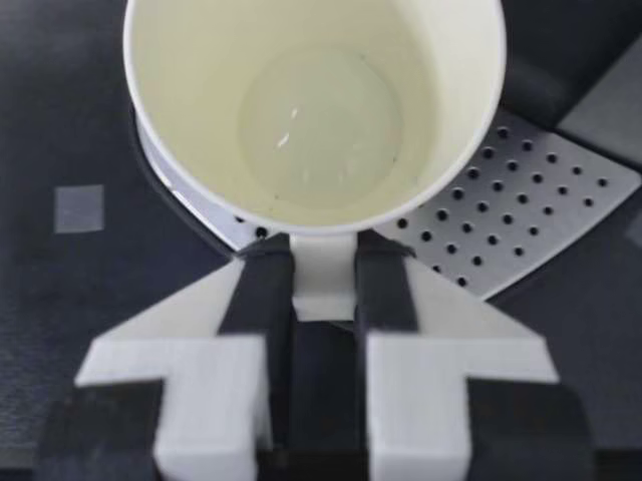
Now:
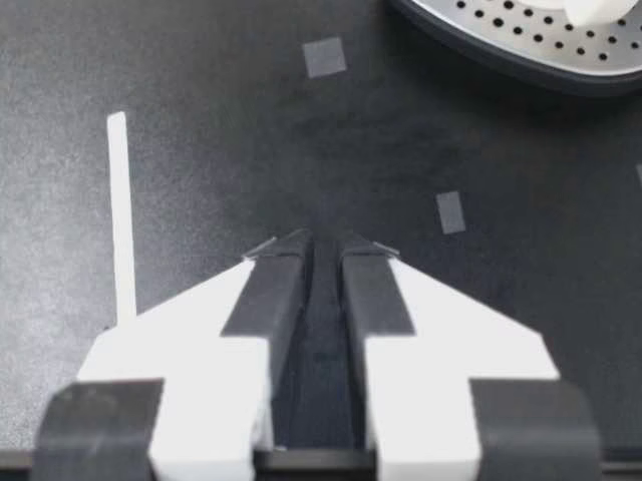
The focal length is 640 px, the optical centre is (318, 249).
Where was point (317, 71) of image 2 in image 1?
[67, 227]
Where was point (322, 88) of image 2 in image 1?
[69, 250]
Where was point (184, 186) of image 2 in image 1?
out of view
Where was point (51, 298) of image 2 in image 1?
out of view
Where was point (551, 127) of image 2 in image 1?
[331, 343]
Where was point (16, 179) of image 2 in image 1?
out of view
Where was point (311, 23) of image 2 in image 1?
[70, 160]
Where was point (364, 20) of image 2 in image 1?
[135, 167]
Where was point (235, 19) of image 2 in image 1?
out of view
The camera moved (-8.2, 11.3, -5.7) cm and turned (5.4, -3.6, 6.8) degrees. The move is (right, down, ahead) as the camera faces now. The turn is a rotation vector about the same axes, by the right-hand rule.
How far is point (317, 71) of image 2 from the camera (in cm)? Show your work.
In image 1: (67, 227)
Lens distortion: small
Without the rotation = (67, 227) rotated by (-5.4, 3.6, -6.8) degrees = (114, 314)
Disparity in y = 314 − 71 = 243 px
Pixels from centre = 314 − 249 = 65 px
Depth = (focal length × move down − pixels from centre × move ahead) / disparity = (640 × 11.3 − 65 × (-5.7)) / 243 = (7232 − (-370.5)) / 243 = 7602.5 / 243 = 31.3 cm
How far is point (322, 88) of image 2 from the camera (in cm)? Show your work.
In image 1: (69, 250)
Lens distortion: small
Without the rotation = (69, 250) rotated by (-5.4, 3.6, -6.8) degrees = (118, 336)
Disparity in y = 336 − 88 = 248 px
Pixels from centre = 336 − 249 = 87 px
Depth = (focal length × move down − pixels from centre × move ahead) / disparity = (640 × 11.3 − 87 × (-5.7)) / 248 = (7232 − (-495.9)) / 248 = 7727.9 / 248 = 31.2 cm
